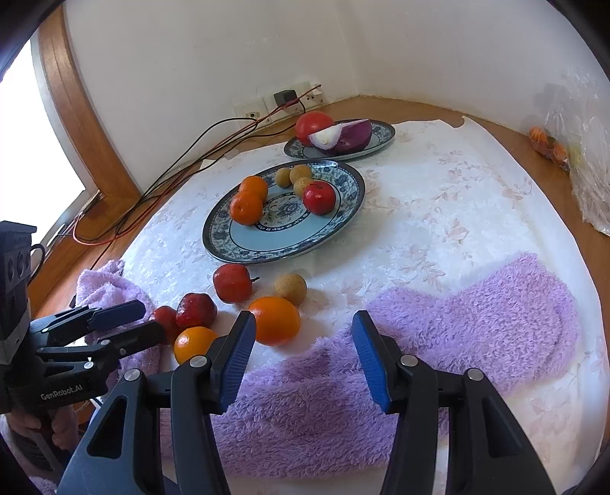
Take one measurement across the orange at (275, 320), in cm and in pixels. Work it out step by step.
Physical span ≈ 2.9 cm
Endpoints: (270, 296), (281, 343)
Span in the image = √((281 − 270)² + (343 − 296)²) = 48 px
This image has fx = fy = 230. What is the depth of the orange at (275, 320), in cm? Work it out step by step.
Depth = focal length × physical span ÷ span in the image = 230 × 2.9 ÷ 48 = 13.9 cm
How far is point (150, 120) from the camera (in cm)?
42.7
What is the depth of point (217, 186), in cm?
36.4
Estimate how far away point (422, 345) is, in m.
0.100
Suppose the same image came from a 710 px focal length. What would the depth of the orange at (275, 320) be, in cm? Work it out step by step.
Depth = focal length × physical span ÷ span in the image = 710 × 2.9 ÷ 48 = 42.9 cm
